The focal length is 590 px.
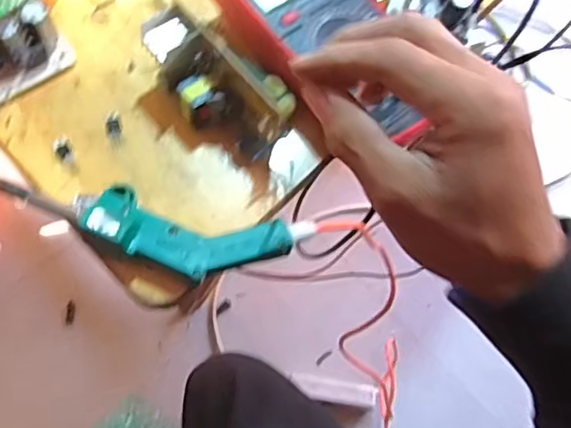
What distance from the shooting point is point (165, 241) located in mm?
370

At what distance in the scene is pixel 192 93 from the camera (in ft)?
1.269

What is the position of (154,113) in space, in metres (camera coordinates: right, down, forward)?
(-0.098, -0.075, 0.419)

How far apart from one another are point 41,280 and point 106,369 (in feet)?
0.572

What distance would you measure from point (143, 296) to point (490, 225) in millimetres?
214

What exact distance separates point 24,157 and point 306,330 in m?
0.588

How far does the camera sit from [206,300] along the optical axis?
92.1 cm

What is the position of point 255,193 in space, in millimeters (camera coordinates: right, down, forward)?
(-23, -15, 407)

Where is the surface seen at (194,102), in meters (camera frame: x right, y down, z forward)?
(-0.062, -0.076, 0.385)

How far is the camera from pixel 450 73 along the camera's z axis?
0.804ft

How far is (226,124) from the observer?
0.409 m

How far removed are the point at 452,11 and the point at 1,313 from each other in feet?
2.573

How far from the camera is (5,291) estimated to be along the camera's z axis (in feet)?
2.959

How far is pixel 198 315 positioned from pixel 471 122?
72.4cm

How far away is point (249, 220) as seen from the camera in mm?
399

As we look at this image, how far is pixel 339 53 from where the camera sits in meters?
0.263

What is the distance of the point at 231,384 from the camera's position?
62.4cm
